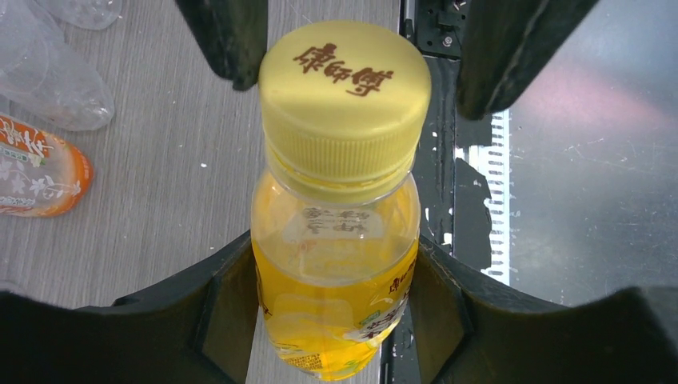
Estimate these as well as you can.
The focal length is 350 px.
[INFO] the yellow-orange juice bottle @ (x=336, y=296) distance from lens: 102 mm
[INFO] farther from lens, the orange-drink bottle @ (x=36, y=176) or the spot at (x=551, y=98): the spot at (x=551, y=98)
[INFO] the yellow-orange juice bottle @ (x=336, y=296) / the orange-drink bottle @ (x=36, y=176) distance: 271 mm
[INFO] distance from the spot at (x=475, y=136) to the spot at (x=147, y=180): 344 mm
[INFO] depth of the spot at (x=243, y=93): 353 mm
